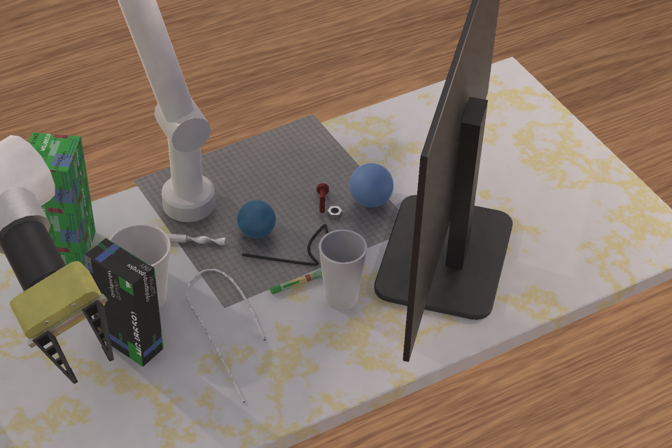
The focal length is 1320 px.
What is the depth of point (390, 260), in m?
1.900
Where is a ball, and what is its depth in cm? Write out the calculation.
Position in the image: (256, 219)
Edge pixels: (243, 205), (269, 232)
Size in pixels = sqrt((269 - 243)^2 + (232 - 205)^2) = 37 px
Physical size ≈ 5.5 cm
Depth = focal length * physical size / size in pixels = 1320 * 5.5 / 37 = 196.2 cm
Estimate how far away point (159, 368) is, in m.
1.763
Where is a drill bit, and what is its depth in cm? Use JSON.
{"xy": [195, 239], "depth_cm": 192.2}
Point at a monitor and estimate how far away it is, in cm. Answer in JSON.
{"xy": [450, 200], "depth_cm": 178.6}
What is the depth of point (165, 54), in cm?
174.8
